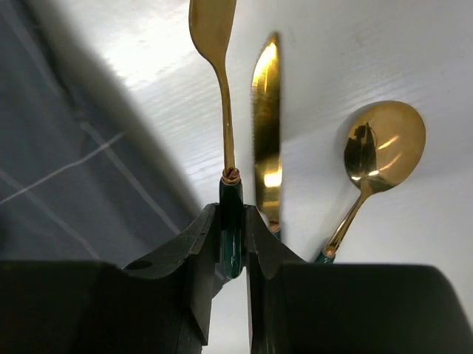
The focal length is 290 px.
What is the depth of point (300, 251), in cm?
20.7
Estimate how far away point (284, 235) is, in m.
0.20
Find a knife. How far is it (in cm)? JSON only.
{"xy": [267, 77], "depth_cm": 14.0}
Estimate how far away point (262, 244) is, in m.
0.09
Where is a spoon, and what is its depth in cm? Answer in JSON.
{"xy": [386, 139], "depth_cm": 14.8}
